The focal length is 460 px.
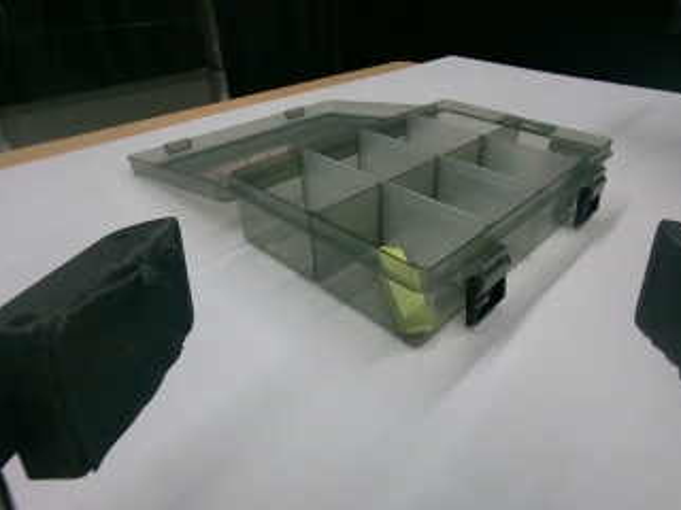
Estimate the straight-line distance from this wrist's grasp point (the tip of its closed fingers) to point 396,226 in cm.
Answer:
13.0

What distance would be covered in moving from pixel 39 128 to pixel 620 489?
1.836 meters

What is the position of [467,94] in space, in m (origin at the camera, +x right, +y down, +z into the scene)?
(0.147, -0.186, 0.523)

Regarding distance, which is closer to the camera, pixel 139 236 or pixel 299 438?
pixel 139 236

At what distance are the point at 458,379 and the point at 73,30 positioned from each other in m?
2.061

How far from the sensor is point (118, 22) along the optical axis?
6.042 feet

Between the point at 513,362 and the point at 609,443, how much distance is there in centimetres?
4.4

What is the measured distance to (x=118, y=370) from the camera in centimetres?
7.0

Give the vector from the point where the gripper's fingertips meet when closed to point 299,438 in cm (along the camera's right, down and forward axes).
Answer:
(-2.8, 6.7, 5.1)

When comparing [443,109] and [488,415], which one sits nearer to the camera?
[488,415]

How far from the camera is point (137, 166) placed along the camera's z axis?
13.43 inches

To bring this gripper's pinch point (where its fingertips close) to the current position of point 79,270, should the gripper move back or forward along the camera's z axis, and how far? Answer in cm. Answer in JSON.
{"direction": "back", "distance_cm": 3.5}

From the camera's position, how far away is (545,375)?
0.574 ft

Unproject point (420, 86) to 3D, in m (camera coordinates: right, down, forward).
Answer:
(0.098, -0.205, 0.554)

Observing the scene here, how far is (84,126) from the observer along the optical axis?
165.8 centimetres

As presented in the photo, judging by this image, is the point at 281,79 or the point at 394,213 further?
the point at 281,79

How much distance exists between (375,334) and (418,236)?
0.057 metres

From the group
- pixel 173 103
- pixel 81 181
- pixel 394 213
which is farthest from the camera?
pixel 173 103

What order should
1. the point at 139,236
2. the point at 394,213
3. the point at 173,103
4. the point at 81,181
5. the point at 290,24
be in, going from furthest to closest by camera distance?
1. the point at 290,24
2. the point at 173,103
3. the point at 81,181
4. the point at 394,213
5. the point at 139,236

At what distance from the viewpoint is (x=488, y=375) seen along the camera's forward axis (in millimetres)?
177

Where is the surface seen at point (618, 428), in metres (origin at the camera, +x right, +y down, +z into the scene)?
(0.098, 0.061, 0.153)

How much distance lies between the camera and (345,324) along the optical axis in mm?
206

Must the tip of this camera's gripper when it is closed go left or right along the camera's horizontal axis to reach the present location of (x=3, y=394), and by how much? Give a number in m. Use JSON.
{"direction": "left", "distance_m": 0.055}

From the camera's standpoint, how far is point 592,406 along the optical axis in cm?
16.1

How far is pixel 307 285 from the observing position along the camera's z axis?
9.10 inches

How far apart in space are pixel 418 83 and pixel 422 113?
256 mm

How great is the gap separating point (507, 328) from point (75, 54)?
2060 millimetres
